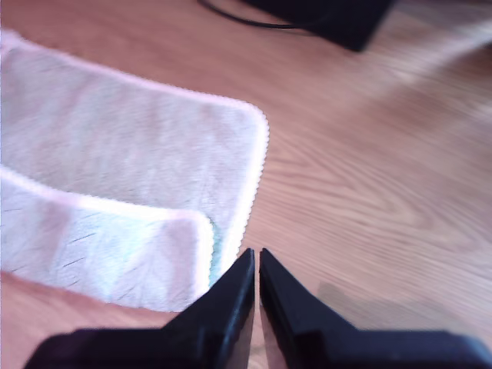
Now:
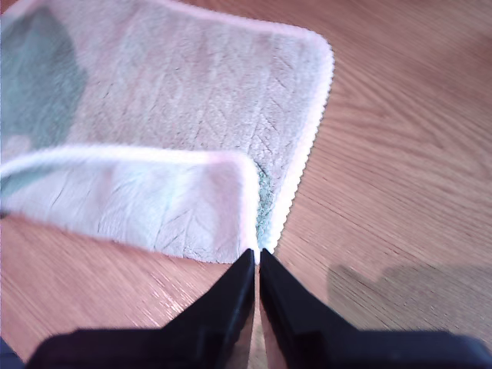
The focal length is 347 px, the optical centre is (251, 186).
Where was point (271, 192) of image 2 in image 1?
[220, 241]
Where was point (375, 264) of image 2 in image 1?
[314, 291]
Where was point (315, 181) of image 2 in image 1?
[256, 225]
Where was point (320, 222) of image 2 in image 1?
hidden
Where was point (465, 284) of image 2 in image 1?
[386, 298]
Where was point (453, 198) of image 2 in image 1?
[367, 229]
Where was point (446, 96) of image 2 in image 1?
[351, 148]
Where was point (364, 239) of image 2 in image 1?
[302, 271]
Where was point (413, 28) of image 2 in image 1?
[320, 96]
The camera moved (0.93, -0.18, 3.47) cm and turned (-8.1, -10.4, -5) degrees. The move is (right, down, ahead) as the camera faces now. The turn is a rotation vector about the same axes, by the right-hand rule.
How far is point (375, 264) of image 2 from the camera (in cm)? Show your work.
Match in image 1: (314, 291)
Lens distortion: small
With the camera's turn undone = (314, 291) rotated by (8.1, 10.4, 5) degrees = (371, 251)
Shift in y = 251 − 264 = -13 px
Pixels from centre = 251 − 186 = 65 px
Depth = (focal length × move down − pixels from centre × move ahead) ÷ shift = (347 × (-0.18) − 65 × 3.47) ÷ (-13) = (-62.46 − 225.55) ÷ (-13) = -288.01 ÷ (-13) = 22.2 cm
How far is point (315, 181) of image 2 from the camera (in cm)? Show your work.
Match in image 1: (256, 225)
Lens distortion: small
With the camera's turn undone = (256, 225) rotated by (8.1, 10.4, 5) degrees = (318, 179)
Shift in x = 318 − 315 = 3 px, too small to triangulate
Depth ≈ 24.4 cm
